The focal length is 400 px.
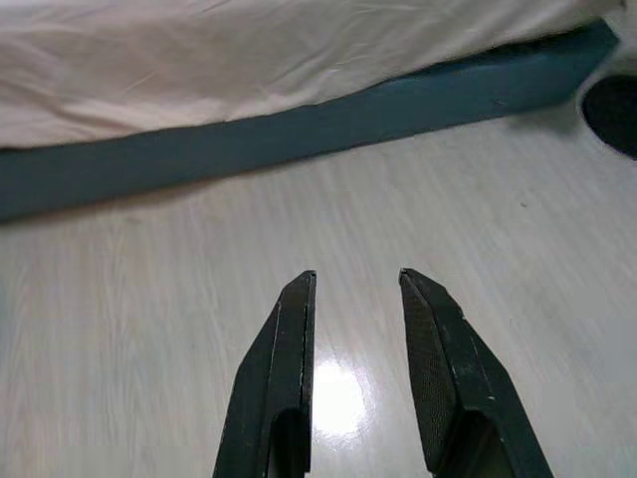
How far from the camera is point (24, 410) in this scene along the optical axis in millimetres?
710

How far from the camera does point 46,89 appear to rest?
62.9 cm

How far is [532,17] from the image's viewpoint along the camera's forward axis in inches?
27.21

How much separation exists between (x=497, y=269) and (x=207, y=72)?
27.60 inches

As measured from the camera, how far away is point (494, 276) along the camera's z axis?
872mm

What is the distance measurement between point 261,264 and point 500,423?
81.8cm

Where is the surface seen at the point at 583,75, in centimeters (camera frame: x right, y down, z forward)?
(56.1, -33.7, 85.5)

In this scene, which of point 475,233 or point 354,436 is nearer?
point 354,436

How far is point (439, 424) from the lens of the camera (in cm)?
7.6

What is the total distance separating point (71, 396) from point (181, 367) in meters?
0.194

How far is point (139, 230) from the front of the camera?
871mm

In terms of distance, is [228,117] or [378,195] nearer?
[228,117]

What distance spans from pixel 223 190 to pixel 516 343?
2.305 ft

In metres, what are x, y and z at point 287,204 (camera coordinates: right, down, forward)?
(-0.073, -0.068, 0.930)

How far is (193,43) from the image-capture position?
622mm

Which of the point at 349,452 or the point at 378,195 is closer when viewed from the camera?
the point at 349,452

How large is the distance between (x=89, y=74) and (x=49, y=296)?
1.467 feet

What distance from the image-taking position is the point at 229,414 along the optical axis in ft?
0.224

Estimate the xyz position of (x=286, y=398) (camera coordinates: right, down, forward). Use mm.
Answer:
(-6, 28, 69)

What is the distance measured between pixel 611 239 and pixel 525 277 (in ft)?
0.776

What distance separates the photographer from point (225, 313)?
0.816 m
